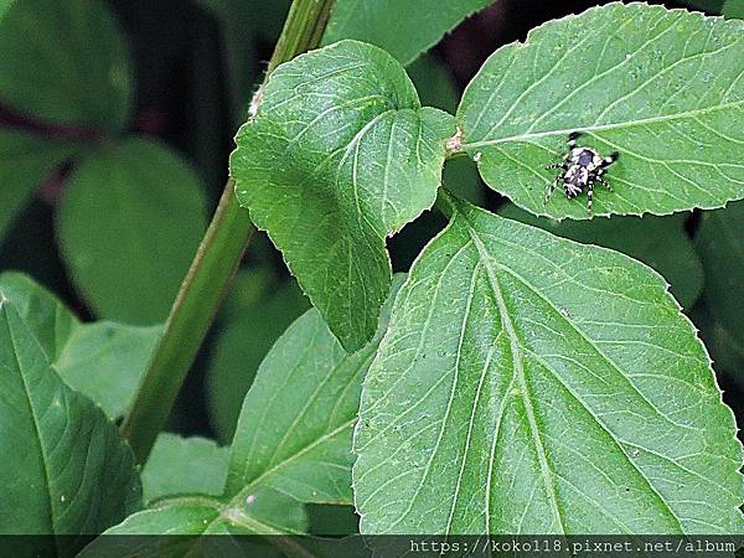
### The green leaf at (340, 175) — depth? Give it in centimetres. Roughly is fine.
Roughly 23 centimetres from the viewpoint.

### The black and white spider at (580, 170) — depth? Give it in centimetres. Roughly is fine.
Roughly 23 centimetres from the viewpoint.

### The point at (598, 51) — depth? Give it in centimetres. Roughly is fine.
Roughly 24 centimetres from the viewpoint.

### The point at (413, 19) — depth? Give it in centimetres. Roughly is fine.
Roughly 28 centimetres from the viewpoint.

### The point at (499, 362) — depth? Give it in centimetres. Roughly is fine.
Roughly 23 centimetres from the viewpoint.

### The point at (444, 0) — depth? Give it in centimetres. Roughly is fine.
Roughly 28 centimetres from the viewpoint.

